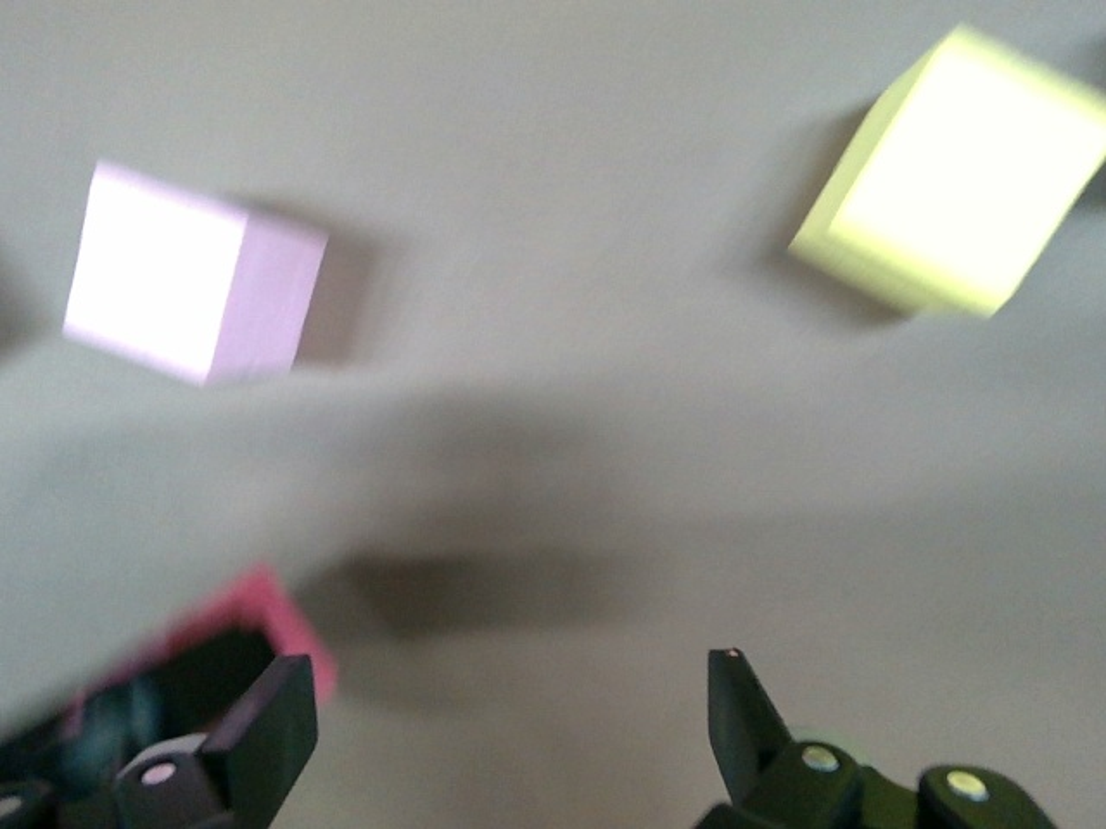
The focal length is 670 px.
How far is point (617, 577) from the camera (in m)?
0.299
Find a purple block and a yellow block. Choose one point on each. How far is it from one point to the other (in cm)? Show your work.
Purple block: at (194, 285), depth ≈ 22.1 cm
Yellow block: at (973, 156), depth ≈ 20.1 cm
Offset in the image plane ≈ 24.9 cm
Depth offset = 22.1 − 20.1 = 2.0 cm
Distance = √(offset in the image plane² + depth offset²) = √(24.9² + 2.0²) = 25.0 cm
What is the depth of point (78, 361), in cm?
32.0
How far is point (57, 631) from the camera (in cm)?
34.8
